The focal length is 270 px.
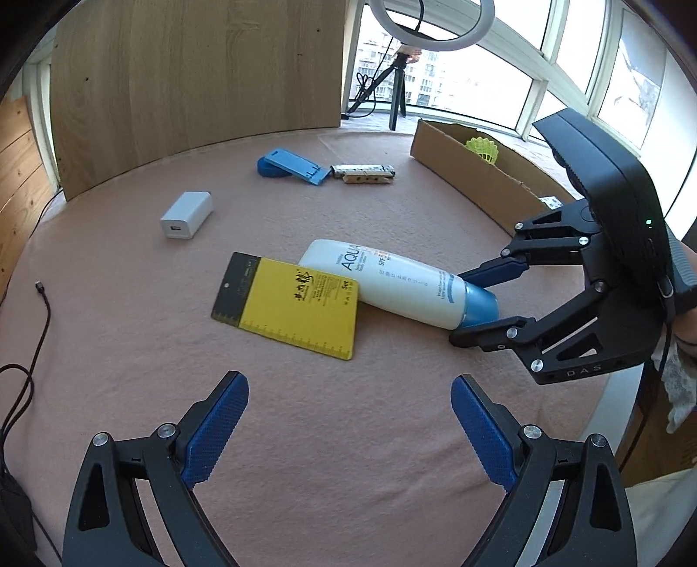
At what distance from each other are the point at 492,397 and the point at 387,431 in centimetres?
7.6

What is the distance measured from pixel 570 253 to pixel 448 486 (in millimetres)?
162

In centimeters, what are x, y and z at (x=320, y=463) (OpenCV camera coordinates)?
(-1.5, 8.6, 11.8)

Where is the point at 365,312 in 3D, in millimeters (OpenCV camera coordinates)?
(10, 11, 182)

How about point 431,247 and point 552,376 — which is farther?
point 431,247

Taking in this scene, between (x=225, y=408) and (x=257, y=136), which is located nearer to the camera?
(x=225, y=408)

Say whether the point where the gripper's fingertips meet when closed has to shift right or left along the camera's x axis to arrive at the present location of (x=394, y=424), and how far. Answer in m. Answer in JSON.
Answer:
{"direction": "right", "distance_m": 0.025}

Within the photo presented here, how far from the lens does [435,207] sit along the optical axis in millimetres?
284

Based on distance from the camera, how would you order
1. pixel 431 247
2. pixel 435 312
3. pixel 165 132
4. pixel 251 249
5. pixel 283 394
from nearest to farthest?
pixel 283 394 < pixel 435 312 < pixel 251 249 < pixel 431 247 < pixel 165 132

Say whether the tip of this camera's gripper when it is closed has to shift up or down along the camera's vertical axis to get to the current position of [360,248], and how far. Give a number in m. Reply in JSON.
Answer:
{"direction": "up", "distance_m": 0.067}

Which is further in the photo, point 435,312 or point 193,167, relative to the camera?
point 193,167

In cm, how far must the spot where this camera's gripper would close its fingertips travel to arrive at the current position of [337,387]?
2.5

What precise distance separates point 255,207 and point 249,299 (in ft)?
0.399

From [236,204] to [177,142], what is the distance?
24.9 cm

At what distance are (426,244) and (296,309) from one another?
0.139 meters

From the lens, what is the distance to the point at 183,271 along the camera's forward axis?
0.184 meters

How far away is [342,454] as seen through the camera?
0.123 metres

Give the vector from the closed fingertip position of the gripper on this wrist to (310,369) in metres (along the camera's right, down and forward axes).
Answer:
(-0.023, 0.008, 0.022)

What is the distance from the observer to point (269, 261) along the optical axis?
0.178 meters

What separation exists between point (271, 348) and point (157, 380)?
8.0 cm

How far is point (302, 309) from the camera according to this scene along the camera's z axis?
16.6 cm

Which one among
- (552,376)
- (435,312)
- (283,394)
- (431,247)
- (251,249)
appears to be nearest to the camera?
(552,376)

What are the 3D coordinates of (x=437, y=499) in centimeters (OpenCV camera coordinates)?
(4.7, 11.0, 10.9)

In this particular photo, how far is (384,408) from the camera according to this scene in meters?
0.142

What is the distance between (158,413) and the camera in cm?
11.7

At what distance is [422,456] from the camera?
125mm

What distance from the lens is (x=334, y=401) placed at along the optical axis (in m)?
0.142
